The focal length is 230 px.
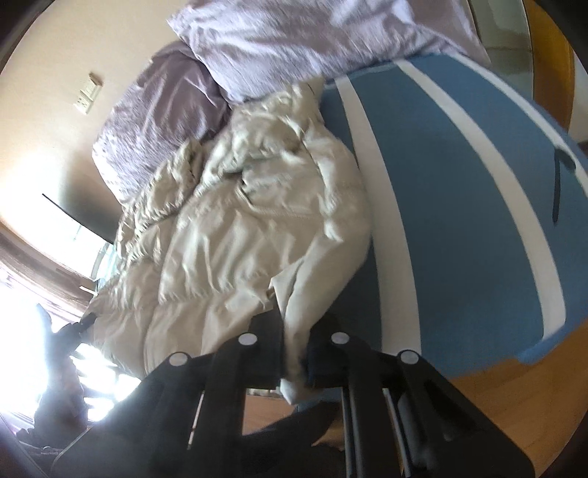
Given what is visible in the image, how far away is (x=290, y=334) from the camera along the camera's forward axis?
8.8 centimetres

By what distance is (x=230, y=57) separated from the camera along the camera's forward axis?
358 mm

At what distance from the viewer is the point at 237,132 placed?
296 mm

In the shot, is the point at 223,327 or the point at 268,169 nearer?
the point at 223,327

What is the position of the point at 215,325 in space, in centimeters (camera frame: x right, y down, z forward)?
(-7.2, 8.1, 19.0)

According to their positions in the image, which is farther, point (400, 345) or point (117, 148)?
point (117, 148)

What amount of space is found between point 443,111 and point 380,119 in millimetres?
99

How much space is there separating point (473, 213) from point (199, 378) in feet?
0.79

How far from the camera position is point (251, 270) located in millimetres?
199

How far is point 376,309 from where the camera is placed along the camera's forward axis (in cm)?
18.3

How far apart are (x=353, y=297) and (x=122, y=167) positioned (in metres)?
0.80

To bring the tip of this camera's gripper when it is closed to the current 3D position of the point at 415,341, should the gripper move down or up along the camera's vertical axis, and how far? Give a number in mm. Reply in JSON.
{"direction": "down", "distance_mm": 49}

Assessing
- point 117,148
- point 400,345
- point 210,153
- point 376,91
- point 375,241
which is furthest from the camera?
point 117,148

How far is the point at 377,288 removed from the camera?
0.19 m

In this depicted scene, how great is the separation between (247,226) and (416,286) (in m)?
0.17

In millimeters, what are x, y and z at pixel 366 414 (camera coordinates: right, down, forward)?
(19, 47, 44)

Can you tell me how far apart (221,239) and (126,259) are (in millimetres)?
398

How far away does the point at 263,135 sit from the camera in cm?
26.0

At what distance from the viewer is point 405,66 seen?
301 millimetres

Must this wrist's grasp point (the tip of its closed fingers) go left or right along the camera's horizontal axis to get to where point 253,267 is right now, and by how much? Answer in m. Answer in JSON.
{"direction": "left", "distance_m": 0.037}

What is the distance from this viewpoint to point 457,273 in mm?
155

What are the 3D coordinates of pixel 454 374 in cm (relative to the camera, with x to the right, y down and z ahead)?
(12.9, 10.9, 12.1)

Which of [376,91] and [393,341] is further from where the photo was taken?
[376,91]

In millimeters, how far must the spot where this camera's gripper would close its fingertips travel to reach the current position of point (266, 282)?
63

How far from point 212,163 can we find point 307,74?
0.28 metres

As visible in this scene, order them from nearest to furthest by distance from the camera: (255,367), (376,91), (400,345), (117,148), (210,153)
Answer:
1. (255,367)
2. (400,345)
3. (376,91)
4. (210,153)
5. (117,148)

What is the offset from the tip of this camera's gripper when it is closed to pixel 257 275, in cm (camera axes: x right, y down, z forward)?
(-3.3, -0.4, 6.5)
